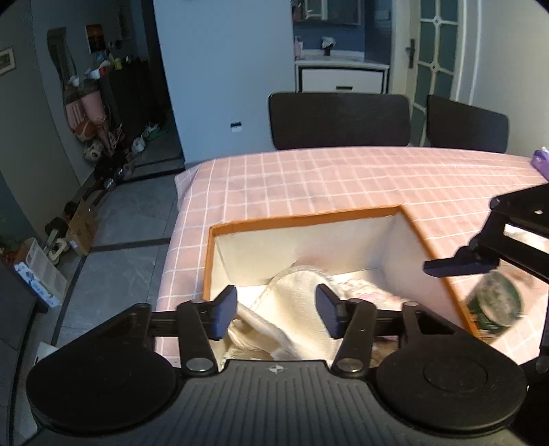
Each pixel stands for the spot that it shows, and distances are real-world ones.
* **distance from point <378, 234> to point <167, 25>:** 72 inches
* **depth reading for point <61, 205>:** 61 inches
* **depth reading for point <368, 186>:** 20 inches
